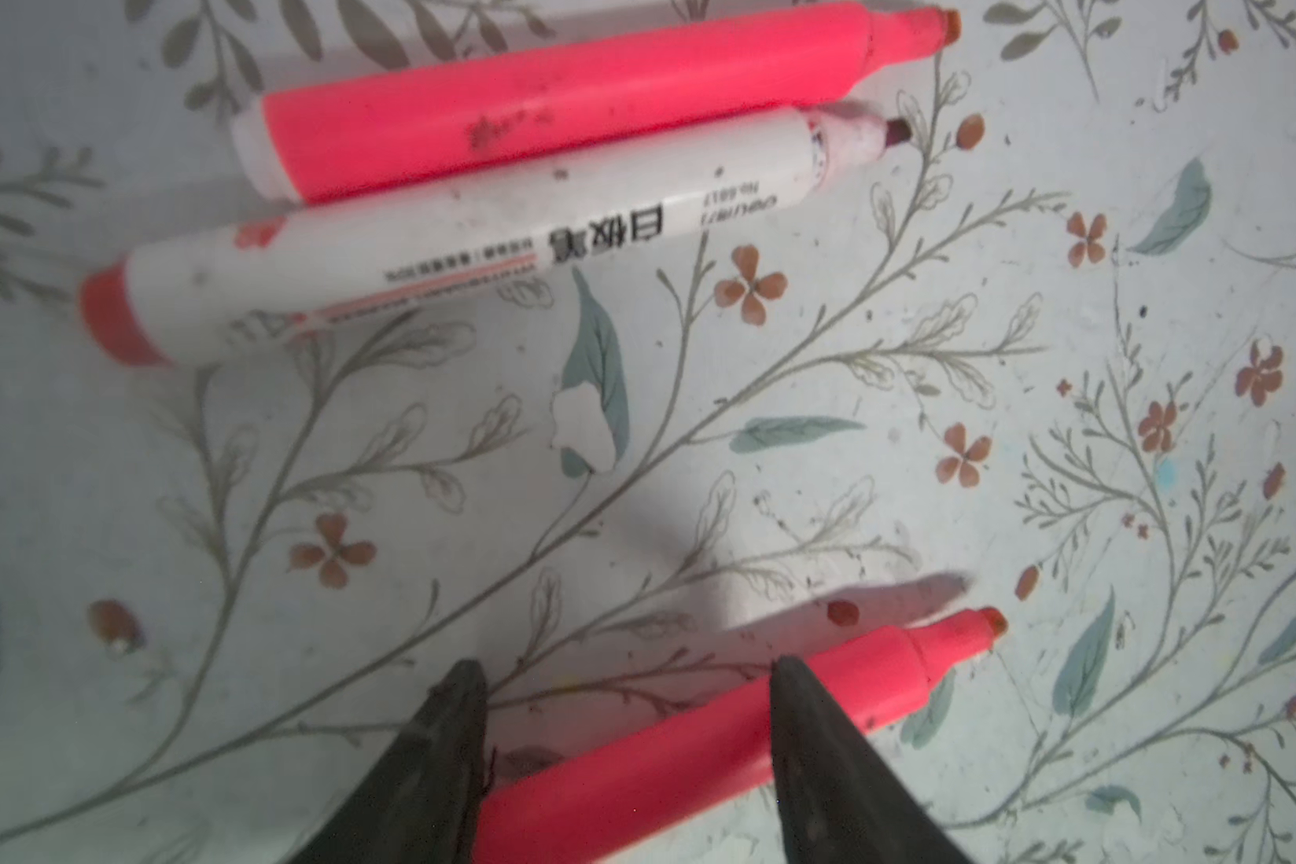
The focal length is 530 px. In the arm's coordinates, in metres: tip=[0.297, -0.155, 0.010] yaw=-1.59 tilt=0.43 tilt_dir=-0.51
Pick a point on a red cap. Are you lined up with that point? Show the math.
Red cap: at (108, 318)
Spot straight below the gripper: (618, 658)
Error right in the image ≈ -0.069 m
Error up in the image ≈ 0.062 m
Image right, in the arm's axes = (cos(yaw), sin(yaw)) = (cos(-1.59), sin(-1.59)) = (-0.019, -1.000)
Image up, in the arm's axes = (-sin(yaw), cos(yaw)) = (1.000, -0.019)
Move = error right × image right + error up × image up = -0.069 × (-0.019, -1.000) + 0.062 × (1.000, -0.019) = (0.063, 0.068) m
Goal = tip + move = (0.297, -0.155) + (0.063, 0.068) = (0.360, -0.087) m
Length of the move = √(0.063² + 0.068²) = 0.093 m
Lined up (within 0.02 m)? 0.093 ≥ 0.02, so no
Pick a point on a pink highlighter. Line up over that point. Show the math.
Pink highlighter: at (344, 138)
Spot straight below the gripper: (618, 658)
Error right in the image ≈ -0.041 m
Error up in the image ≈ 0.084 m
Image right, in the arm's axes = (cos(yaw), sin(yaw)) = (cos(-1.59), sin(-1.59)) = (-0.019, -1.000)
Image up, in the arm's axes = (-sin(yaw), cos(yaw)) = (1.000, -0.019)
Move = error right × image right + error up × image up = -0.041 × (-0.019, -1.000) + 0.084 × (1.000, -0.019) = (0.085, 0.039) m
Goal = tip + move = (0.297, -0.155) + (0.085, 0.039) = (0.382, -0.116) m
Length of the move = √(0.085² + 0.039²) = 0.094 m
Already lined up (within 0.02 m)? 0.094 ≥ 0.02, so no
